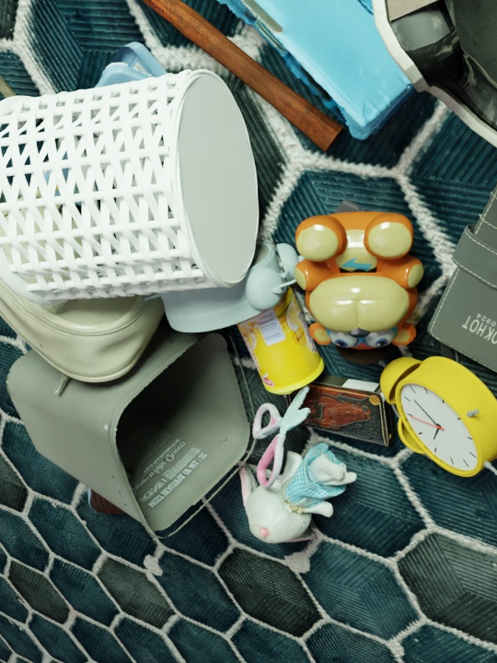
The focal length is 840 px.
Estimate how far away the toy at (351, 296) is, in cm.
75.6
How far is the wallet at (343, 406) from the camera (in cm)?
91.7
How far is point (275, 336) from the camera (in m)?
0.837
